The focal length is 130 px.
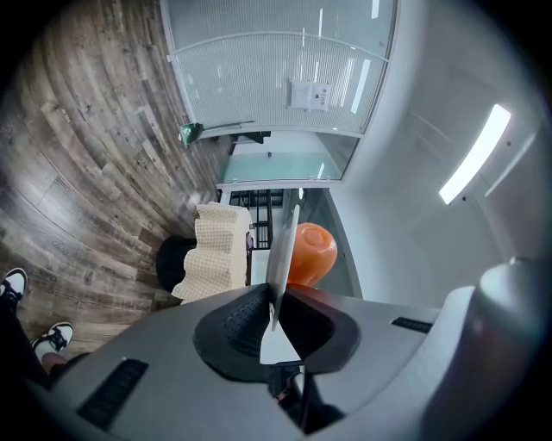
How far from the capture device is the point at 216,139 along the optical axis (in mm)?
1963

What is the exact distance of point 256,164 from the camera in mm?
2310

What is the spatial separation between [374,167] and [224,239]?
2480mm

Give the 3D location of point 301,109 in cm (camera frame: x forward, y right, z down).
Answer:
(117.9, 30.3, -124.1)

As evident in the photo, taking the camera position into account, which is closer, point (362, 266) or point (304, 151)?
point (362, 266)

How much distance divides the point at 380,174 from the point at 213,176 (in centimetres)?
290.3

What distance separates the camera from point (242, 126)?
4.279ft

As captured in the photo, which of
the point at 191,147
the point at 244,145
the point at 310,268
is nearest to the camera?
the point at 310,268

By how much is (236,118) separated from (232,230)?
1.344 meters

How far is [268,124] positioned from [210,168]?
1083 millimetres

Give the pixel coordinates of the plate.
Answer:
(282,245)

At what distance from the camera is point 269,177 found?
6.965 ft

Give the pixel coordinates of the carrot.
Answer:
(310, 254)

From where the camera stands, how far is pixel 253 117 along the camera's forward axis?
1.233 meters

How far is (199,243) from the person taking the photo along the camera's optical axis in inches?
25.23

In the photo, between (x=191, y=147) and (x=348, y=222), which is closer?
(x=191, y=147)

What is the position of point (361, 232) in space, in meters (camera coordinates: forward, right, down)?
(1.780, 1.346, 0.192)

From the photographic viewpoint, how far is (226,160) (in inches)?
95.11

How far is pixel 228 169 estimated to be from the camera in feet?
7.398
